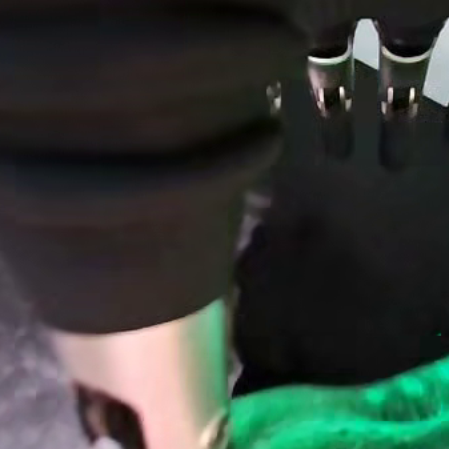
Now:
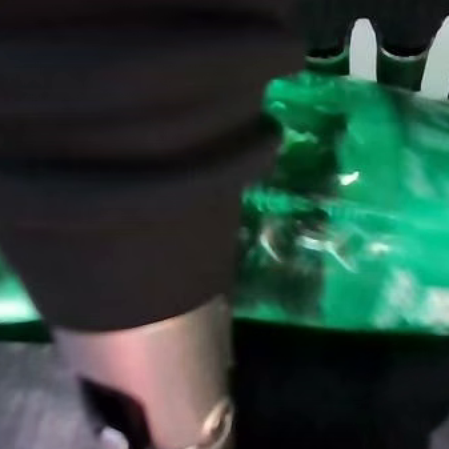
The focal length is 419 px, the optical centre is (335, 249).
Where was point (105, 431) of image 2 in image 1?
on the gripper
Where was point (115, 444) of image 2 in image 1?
on the gripper
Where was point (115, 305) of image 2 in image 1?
on the gripper
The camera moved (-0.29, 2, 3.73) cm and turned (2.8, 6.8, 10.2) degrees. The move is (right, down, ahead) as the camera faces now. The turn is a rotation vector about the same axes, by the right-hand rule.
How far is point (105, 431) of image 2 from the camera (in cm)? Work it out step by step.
In image 1: it moves with the camera, so can't triangulate
Depth by eye ≈ 7.7 cm
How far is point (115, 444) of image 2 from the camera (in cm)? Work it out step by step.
In image 1: it moves with the camera, so can't triangulate
Depth by eye ≈ 7.8 cm
